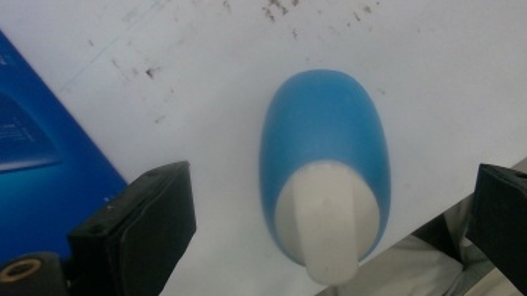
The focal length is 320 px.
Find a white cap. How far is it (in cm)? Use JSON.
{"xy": [327, 216], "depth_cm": 8.9}
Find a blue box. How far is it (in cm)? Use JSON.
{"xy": [53, 179], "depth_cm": 23.2}
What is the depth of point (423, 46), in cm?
26.2
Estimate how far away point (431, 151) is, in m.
0.28
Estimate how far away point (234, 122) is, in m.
0.28
